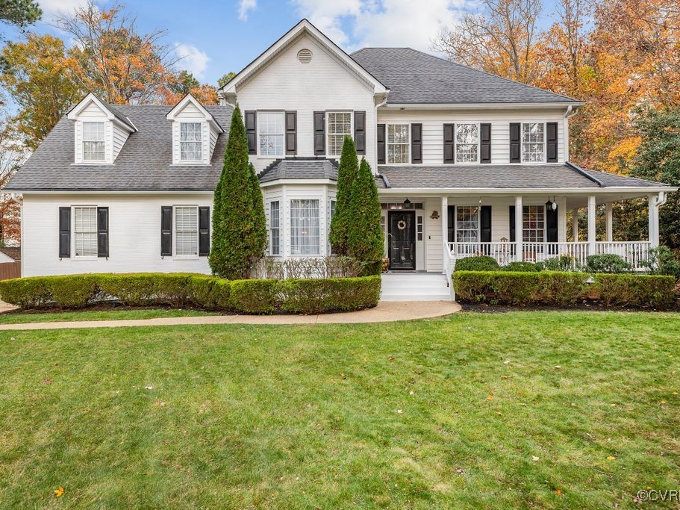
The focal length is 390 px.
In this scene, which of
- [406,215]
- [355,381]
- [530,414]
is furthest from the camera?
[406,215]

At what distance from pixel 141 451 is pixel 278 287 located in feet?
19.1

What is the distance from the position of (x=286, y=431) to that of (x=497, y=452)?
1.98 meters

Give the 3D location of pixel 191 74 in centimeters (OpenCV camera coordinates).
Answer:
(-1230, -1494, 3213)

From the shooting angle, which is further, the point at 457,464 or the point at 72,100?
the point at 72,100

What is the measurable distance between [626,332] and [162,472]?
753cm

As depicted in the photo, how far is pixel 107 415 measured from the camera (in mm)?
4273

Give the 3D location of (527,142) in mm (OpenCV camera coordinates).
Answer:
(6801, -4104, 14487)

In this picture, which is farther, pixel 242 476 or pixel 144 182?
pixel 144 182

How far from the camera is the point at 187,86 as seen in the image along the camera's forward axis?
31718mm

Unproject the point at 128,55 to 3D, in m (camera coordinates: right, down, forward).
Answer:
(-13.47, -12.70, 24.64)

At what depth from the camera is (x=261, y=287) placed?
939 cm

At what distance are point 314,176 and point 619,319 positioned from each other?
26.7ft

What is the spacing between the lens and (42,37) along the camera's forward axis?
77.2 feet

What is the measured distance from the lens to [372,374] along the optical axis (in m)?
5.29

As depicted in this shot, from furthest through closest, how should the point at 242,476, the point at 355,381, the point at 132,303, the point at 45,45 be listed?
1. the point at 45,45
2. the point at 132,303
3. the point at 355,381
4. the point at 242,476

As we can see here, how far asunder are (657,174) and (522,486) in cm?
1595

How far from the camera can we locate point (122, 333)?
736cm

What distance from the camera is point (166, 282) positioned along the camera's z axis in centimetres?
1087

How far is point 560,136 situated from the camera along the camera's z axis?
14.4 m

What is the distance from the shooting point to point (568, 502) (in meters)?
2.95

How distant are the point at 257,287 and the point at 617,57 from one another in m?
22.0
